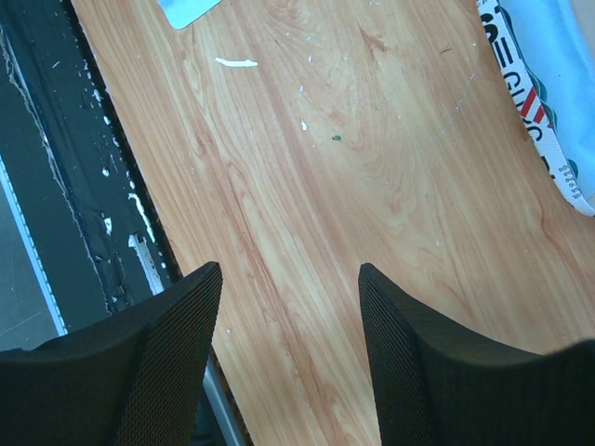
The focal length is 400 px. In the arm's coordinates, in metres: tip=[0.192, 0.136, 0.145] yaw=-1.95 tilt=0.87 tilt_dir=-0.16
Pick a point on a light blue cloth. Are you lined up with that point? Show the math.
Light blue cloth: at (593, 138)
Spot straight below the gripper: (343, 243)
Gap right in the image ≈ 0.143 m
Gap up in the image ≈ 0.063 m
Image right, in the arm's axes = (cos(yaw), sin(yaw)) = (cos(-1.95), sin(-1.95)) = (-0.370, -0.929)
Image up, in the arm's axes = (-sin(yaw), cos(yaw)) = (0.929, -0.370)
Move = gap right × image right + gap up × image up = 0.143 × (-0.370, -0.929) + 0.063 × (0.929, -0.370) = (0.006, -0.156) m
New position = tip + move = (0.192, 0.136) + (0.006, -0.156) = (0.198, -0.020) m
Distance to move = √(0.006² + (-0.156)²) = 0.156 m
Lined up (within 0.02 m)? 0.156 ≥ 0.02, so no
